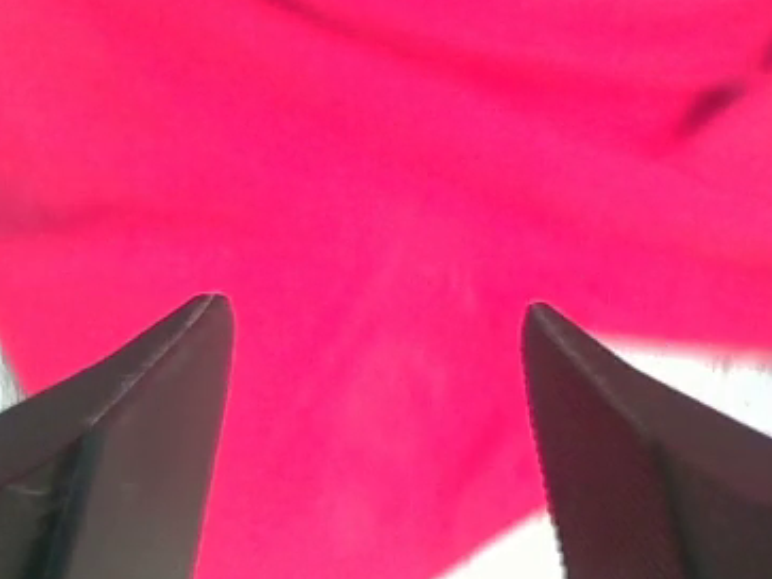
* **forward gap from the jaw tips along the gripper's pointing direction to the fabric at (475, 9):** 15.6 cm
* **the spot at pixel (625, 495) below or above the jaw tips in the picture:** below
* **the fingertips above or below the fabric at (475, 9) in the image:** below
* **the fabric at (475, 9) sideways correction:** right: 3.4 cm
